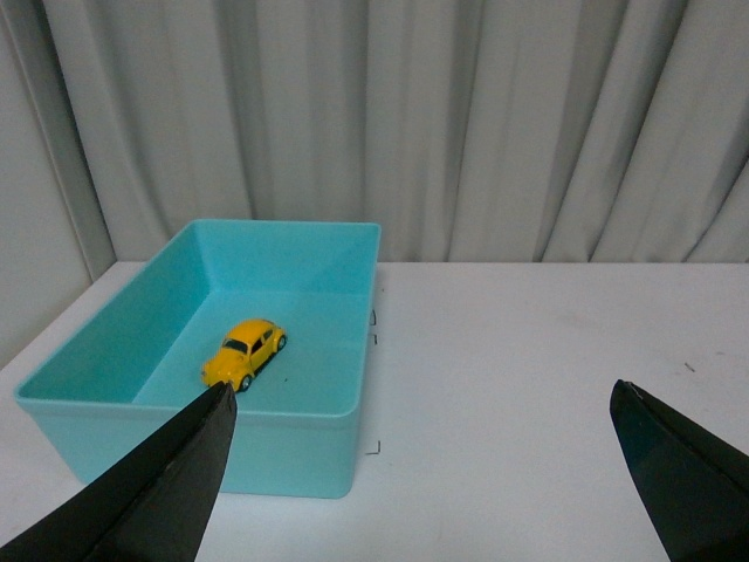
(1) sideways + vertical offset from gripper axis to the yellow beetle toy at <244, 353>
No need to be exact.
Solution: It's 5 in left and 8 in down in the gripper's frame.
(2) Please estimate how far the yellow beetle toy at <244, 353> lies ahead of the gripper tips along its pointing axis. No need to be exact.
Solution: 11 in from the fingertips.
